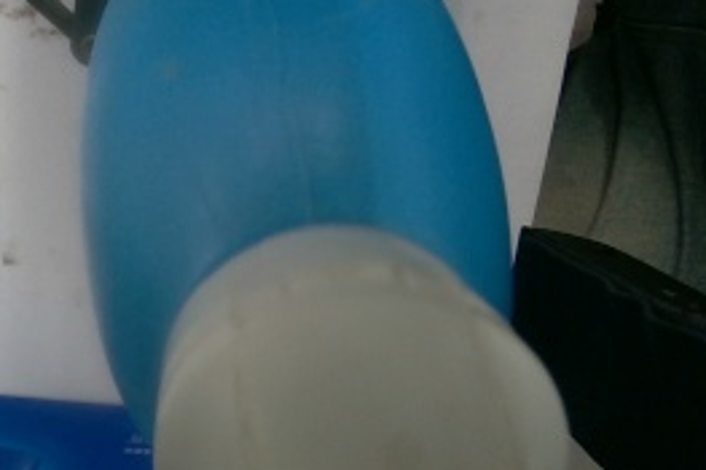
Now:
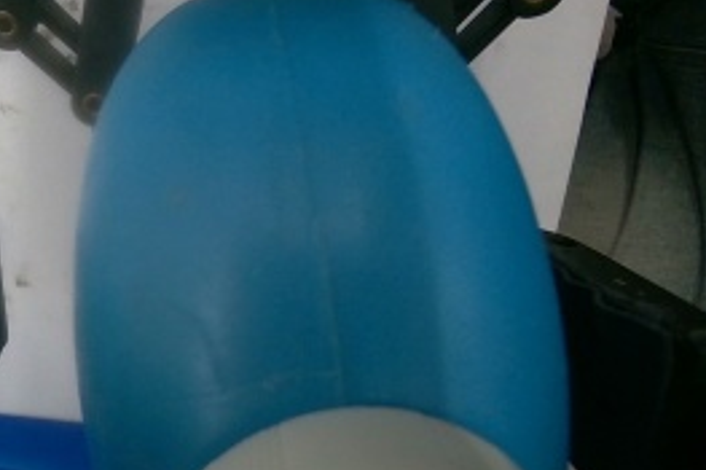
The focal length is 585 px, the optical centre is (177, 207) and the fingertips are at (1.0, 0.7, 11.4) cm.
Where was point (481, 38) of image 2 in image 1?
out of view
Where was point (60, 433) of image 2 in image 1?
[52, 411]
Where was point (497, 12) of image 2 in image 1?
out of view
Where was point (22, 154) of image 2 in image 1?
[8, 130]
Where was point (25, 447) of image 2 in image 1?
[15, 425]
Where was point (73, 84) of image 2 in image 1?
[71, 30]
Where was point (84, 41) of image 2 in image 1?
out of view
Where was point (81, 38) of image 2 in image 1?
out of view
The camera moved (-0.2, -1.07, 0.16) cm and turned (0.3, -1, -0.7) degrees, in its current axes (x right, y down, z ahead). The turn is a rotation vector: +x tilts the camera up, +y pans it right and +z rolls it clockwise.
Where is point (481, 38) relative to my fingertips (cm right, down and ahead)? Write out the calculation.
Same point in image 1: out of view, so can't triangulate
Depth by eye ≈ 11.0 cm
Right of the camera = (x - centre x) × depth / focal length = (481 - 177) × 11.0 / 585 = 5.7 cm
Down from the camera = (y - centre y) × depth / focal length = (38 - 207) × 11.0 / 585 = -3.2 cm
From the fingertips = (right, down, depth) - fingertips = (5.7, -3.2, 11.0) - (1.0, 0.7, 11.4) = (4.7, -3.9, -0.4) cm
Between the fingers? no
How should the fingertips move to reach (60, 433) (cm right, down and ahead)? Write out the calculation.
Same point in image 1: (52, 411)
Lens distortion: small
Corrected for the turn = (52, 411) rotated by (-0.3, 1, 0.7) degrees = (60, 412)
Disparity in y = 412 - 433 = -21 px
Pixels from centre = 412 - 207 = 205 px
Depth = (focal length × move down - pixels from centre × move ahead) / disparity = (585 × (-1.07) - 205 × 0.16) / (-21) = (-625.95 - 32.8) / (-21) = -658.75 / (-21) = 31.4 cm
Right of the camera = (x - centre x) × depth / focal length = (60 - 177) × 31.4 / 585 = -6.3 cm
Down from the camera = (y - centre y) × depth / focal length = (433 - 207) × 31.4 / 585 = 12.1 cm
From the fingertips = (right, down, depth) - fingertips = (-6.3, 12.1, 31.4) - (1.0, 0.7, 11.4) = (-7.3, 11.4, 20.0) cm
Between the fingers? no
